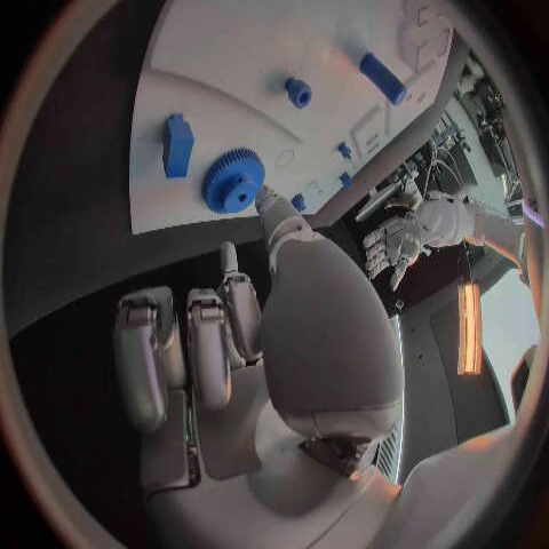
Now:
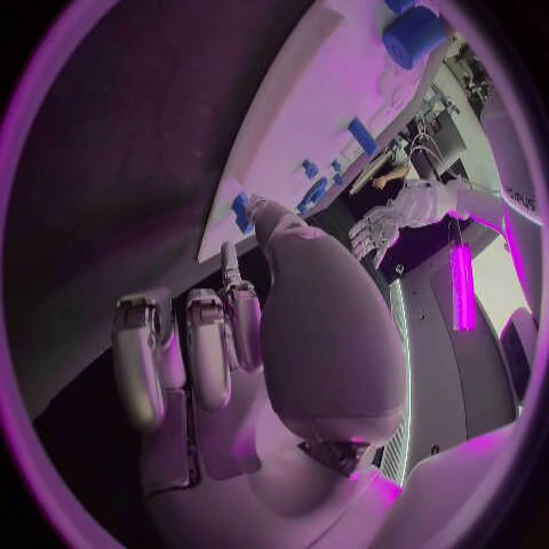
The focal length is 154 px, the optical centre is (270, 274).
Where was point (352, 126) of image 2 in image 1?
[368, 60]
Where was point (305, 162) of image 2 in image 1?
[290, 83]
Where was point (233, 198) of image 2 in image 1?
[166, 125]
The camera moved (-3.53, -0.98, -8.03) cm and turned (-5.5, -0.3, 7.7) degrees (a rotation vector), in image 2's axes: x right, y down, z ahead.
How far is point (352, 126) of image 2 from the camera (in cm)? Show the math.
Match in image 1: (368, 60)
Lens distortion: too large to triangulate
Depth ≈ 12.3 cm
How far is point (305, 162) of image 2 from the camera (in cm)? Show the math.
Match in image 1: (290, 83)
Lens distortion: too large to triangulate
Depth ≈ 13.6 cm
